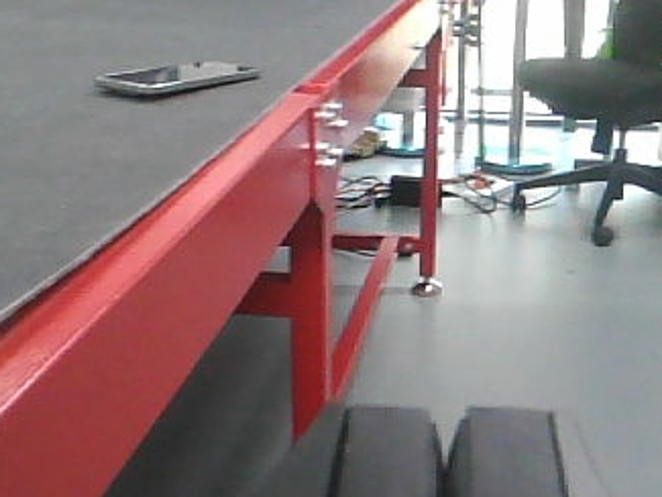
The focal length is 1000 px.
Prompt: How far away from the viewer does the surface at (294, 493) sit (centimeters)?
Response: about 10 cm

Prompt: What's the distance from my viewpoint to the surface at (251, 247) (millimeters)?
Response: about 809 mm

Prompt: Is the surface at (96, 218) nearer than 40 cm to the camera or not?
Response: no

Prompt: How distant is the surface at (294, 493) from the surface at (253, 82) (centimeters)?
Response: about 99 cm

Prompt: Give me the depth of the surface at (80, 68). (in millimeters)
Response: about 1157 mm

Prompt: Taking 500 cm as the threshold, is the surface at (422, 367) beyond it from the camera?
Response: no

